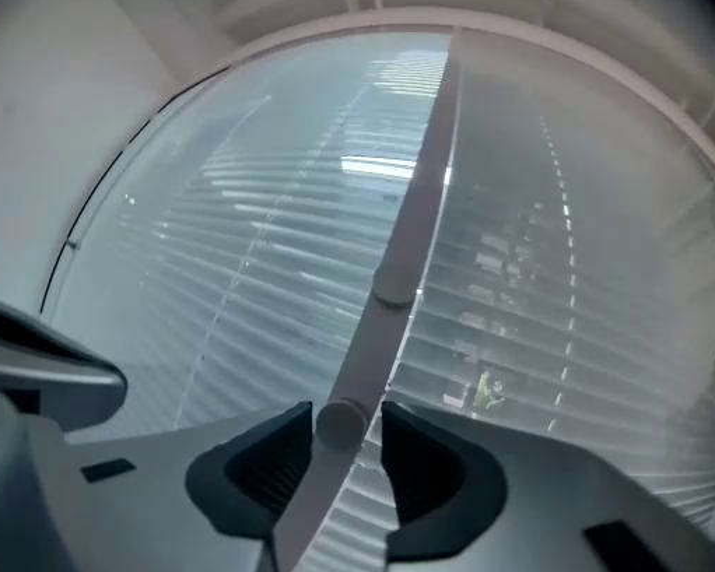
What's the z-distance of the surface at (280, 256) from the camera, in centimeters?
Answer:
21.5
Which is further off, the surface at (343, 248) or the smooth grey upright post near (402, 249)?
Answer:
surface at (343, 248)
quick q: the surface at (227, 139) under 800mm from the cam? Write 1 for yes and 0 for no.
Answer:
1
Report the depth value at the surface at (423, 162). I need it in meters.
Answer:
0.189
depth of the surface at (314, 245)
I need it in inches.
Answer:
8.4
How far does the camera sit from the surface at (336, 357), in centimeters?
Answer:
16.9
